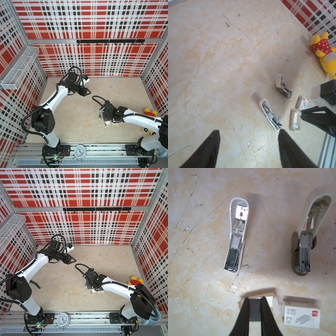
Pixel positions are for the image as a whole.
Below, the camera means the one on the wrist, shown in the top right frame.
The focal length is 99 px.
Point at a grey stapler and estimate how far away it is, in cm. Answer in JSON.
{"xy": [283, 88], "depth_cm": 35.7}
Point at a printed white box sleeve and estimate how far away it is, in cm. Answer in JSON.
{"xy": [302, 103], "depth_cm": 37.3}
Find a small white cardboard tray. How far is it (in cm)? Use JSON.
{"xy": [293, 112], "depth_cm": 35.6}
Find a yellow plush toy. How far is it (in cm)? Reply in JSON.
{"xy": [324, 53], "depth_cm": 46.4}
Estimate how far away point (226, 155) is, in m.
0.258
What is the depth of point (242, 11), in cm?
42.8
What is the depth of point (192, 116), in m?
0.257
